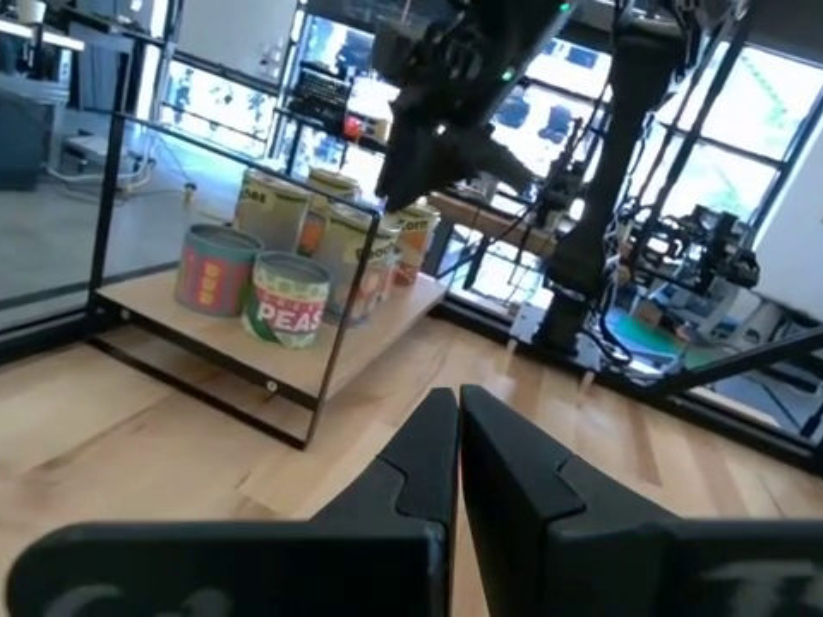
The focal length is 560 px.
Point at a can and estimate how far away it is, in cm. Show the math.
Location: (287, 299)
Edges: (253, 291), (323, 309)
Size in the image = √((323 - 253)² + (309 - 291)²) = 72 px
Physical size ≈ 5.5 cm
Depth = focal length · physical size / size in the image = 560 · 5.5 / 72 = 42.8 cm
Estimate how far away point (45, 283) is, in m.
2.290
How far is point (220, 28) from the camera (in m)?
3.815
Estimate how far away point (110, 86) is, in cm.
368.6
